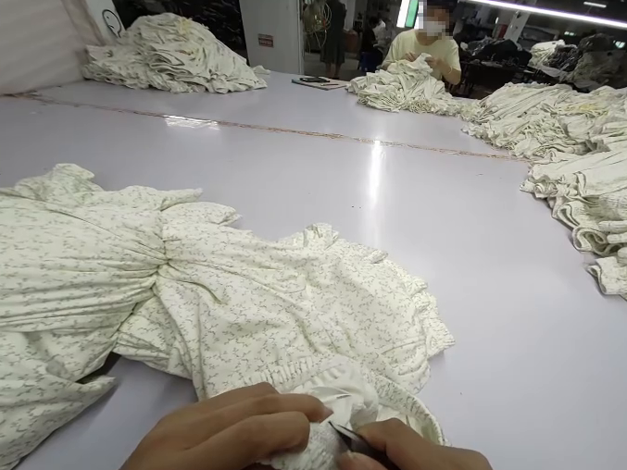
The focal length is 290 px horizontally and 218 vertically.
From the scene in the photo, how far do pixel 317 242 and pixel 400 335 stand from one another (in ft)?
0.695

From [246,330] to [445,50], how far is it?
203.8 cm

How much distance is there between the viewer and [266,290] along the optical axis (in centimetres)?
32.2

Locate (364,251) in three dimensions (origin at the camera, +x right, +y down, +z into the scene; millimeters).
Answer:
(81, 34, 438)

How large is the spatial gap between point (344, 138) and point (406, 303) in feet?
2.818

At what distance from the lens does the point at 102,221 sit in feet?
1.071

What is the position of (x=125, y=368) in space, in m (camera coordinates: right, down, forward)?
(-0.204, 0.200, 0.367)

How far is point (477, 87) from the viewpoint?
4.237m

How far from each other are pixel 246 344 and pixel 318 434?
0.513 feet

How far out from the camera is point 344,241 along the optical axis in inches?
18.01

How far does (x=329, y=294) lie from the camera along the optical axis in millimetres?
343

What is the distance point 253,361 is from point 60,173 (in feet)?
1.815

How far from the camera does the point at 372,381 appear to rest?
0.254 metres

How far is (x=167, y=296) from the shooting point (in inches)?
13.42

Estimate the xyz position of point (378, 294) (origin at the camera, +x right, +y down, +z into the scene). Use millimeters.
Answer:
(75, 89, 315)

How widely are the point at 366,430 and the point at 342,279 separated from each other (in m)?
0.208

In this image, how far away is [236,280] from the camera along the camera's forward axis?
33.3 cm

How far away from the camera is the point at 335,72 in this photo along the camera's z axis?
15.620ft
